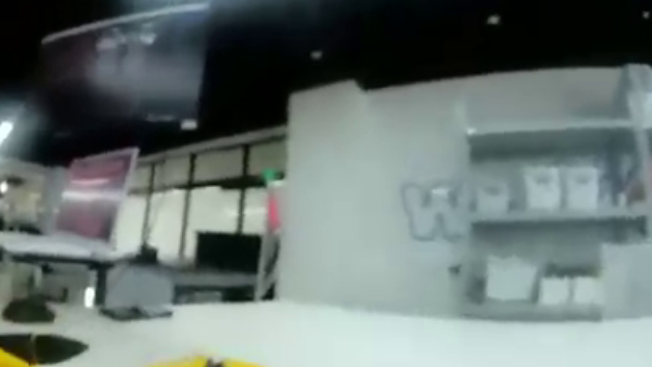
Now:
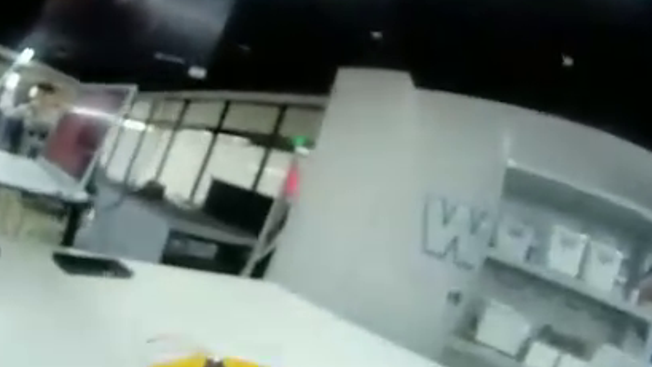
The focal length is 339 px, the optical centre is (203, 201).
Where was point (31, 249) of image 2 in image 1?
[79, 309]
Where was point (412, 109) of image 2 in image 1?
[366, 112]
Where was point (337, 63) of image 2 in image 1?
[289, 90]
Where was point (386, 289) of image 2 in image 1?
[391, 285]
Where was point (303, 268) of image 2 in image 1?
[307, 286]
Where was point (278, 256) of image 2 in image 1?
[280, 283]
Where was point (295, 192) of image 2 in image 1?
[281, 220]
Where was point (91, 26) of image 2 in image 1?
[79, 104]
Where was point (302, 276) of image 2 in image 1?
[307, 293]
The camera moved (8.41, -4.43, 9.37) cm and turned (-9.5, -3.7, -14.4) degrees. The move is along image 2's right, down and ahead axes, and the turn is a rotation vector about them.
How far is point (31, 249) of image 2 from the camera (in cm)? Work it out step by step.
Match in image 1: (79, 309)
Lens distortion: too large to triangulate
Depth by eye ~ 61.2 cm
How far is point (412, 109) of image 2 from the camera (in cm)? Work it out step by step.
Match in image 1: (366, 112)
Lens distortion: too large to triangulate
Depth by eye ~ 312.8 cm
